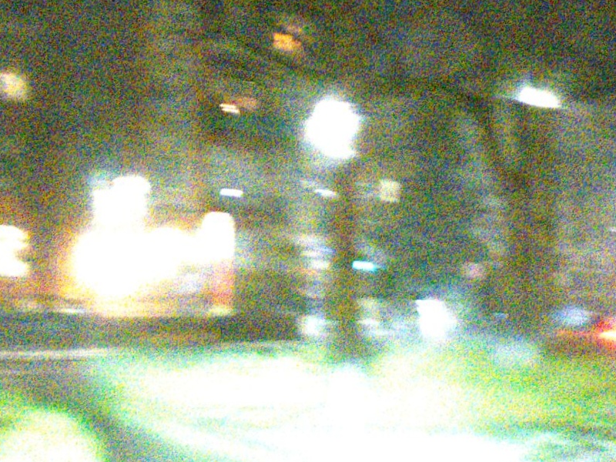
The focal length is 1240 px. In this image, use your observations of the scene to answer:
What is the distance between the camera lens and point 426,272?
68590mm

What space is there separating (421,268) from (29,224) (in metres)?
21.9

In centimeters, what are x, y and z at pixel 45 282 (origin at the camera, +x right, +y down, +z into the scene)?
(-1195, 227, 5697)

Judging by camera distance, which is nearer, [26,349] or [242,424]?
[242,424]

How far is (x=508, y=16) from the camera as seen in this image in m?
16.4

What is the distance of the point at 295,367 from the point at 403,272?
179 ft

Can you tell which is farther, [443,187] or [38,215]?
[443,187]

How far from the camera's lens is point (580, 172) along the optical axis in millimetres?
20804

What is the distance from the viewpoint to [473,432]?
12.8m

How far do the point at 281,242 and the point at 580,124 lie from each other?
51.1m

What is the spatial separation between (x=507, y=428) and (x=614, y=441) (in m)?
1.36

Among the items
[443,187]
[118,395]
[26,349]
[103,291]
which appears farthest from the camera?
[443,187]

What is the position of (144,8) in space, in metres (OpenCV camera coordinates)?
(-1.48, -1.91, 11.42)

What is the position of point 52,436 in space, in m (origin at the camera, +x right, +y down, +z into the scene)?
(-1.80, 1.39, 8.78)

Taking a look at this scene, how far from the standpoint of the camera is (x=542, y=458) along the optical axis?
10.6m

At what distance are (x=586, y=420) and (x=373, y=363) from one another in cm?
305

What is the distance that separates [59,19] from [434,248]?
56.4 metres

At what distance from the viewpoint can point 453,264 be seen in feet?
225

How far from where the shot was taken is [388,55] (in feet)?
35.9

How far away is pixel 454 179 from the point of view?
230 feet

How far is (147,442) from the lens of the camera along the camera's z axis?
12446mm

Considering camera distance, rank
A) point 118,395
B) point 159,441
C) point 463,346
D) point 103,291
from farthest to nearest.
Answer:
point 103,291, point 463,346, point 118,395, point 159,441

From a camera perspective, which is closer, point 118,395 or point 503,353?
point 118,395
